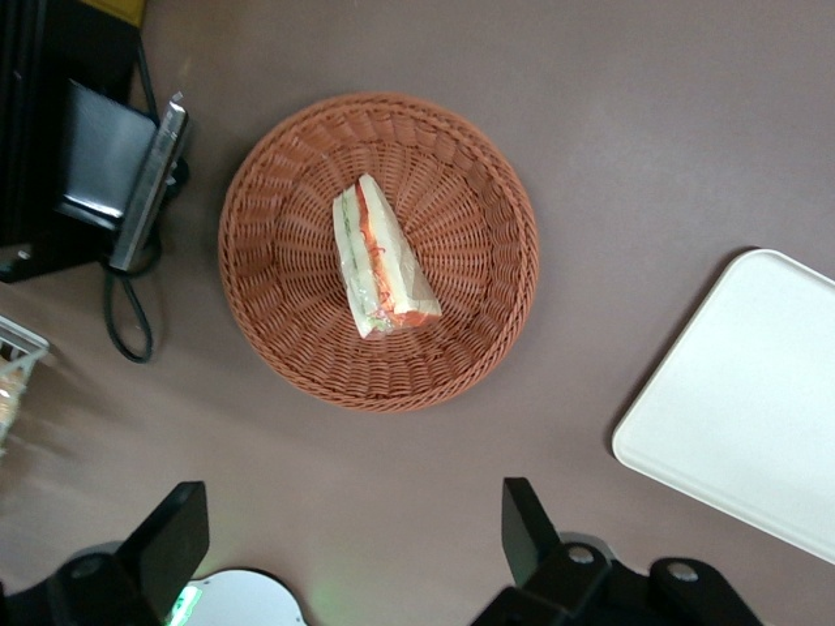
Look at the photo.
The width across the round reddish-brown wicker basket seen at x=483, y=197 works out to 29.2 cm.
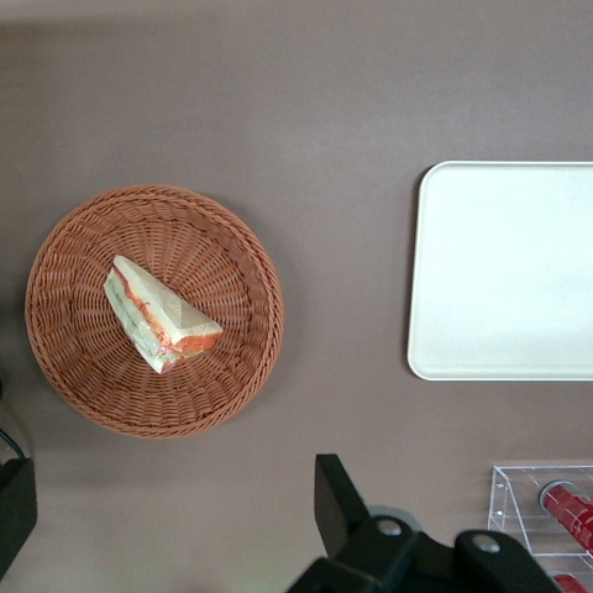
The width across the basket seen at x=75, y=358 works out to 29.2 cm.
